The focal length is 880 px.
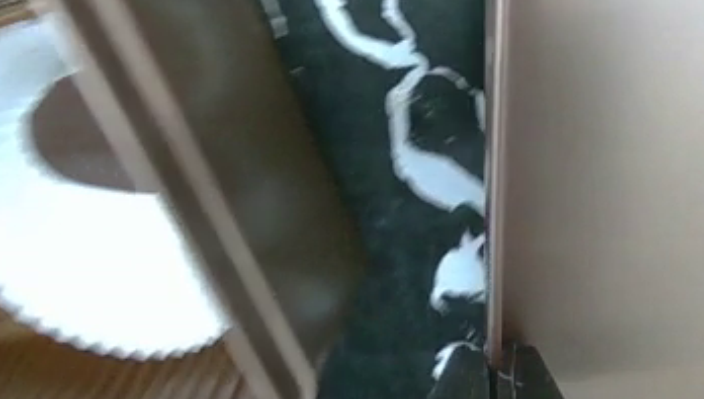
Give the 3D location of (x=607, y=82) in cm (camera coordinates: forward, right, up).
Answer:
(15.3, 4.6, 2.1)

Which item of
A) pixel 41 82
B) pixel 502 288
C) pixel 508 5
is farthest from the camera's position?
pixel 41 82

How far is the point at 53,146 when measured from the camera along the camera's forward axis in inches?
8.00

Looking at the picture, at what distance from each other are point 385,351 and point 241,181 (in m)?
0.086

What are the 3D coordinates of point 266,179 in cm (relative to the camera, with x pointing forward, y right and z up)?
(18.1, -1.6, 0.4)

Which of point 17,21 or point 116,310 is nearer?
point 17,21

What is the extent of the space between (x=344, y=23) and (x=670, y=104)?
7.3cm

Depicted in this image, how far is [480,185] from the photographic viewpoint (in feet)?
0.674

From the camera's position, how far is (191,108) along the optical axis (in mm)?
159

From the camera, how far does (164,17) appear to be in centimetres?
15.8

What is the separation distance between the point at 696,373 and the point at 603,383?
0.020 m

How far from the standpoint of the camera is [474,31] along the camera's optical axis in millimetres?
186

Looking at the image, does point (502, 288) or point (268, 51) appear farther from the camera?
point (268, 51)

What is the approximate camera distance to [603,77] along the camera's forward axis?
0.501 feet

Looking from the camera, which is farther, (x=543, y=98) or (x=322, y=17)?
(x=322, y=17)

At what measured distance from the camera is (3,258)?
20.9 centimetres

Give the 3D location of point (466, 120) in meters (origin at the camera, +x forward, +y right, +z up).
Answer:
(0.197, 0.026, 0.018)

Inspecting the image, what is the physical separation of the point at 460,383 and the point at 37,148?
122 millimetres

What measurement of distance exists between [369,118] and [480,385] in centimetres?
9.7

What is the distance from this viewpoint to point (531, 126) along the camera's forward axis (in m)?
0.157

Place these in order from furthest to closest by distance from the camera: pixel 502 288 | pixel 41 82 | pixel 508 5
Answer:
1. pixel 41 82
2. pixel 502 288
3. pixel 508 5

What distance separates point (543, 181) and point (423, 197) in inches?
2.07

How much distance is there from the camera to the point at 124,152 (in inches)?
5.86
